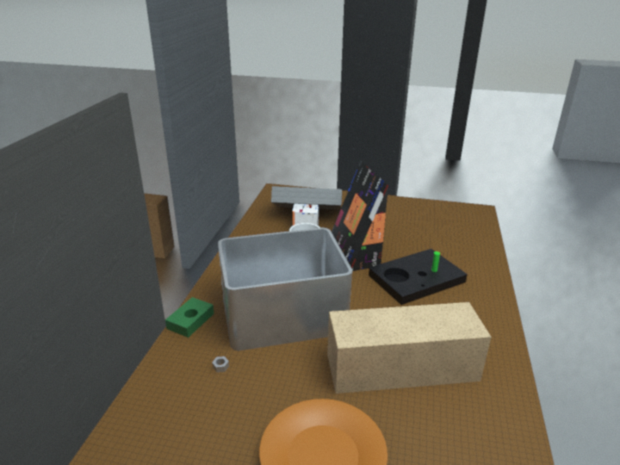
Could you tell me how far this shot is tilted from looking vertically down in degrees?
60 degrees
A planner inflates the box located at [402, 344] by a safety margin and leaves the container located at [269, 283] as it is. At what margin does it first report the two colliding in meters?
0.037m
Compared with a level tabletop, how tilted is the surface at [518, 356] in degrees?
0 degrees
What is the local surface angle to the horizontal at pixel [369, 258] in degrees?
90 degrees
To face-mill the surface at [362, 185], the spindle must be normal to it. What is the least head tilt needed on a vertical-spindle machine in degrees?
70 degrees
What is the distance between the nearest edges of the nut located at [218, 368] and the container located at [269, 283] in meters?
0.026m
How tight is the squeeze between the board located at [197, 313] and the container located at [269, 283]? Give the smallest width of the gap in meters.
0.017m
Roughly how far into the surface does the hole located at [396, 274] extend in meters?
0.014m
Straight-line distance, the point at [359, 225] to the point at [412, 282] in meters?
0.139m
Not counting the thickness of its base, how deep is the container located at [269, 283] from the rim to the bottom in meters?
0.104m
